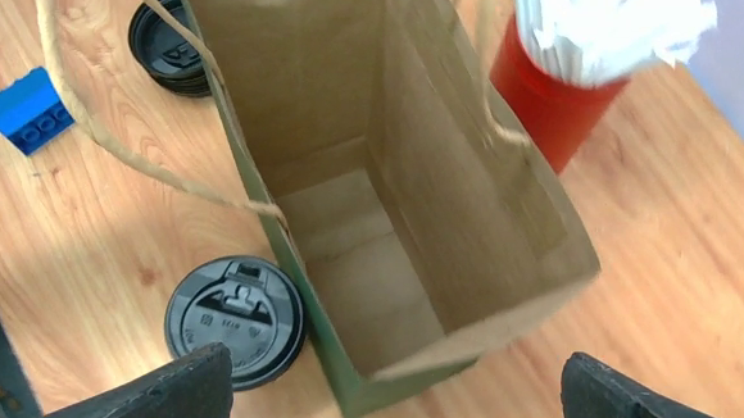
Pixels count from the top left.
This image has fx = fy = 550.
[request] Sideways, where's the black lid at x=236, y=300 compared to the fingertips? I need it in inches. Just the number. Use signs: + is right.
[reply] -4.4
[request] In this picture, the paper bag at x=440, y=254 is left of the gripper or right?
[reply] right
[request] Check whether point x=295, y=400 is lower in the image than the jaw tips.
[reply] yes
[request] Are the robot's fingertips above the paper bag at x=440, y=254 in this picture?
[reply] no
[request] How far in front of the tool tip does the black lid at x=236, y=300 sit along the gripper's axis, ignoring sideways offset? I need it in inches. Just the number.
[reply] 5.5
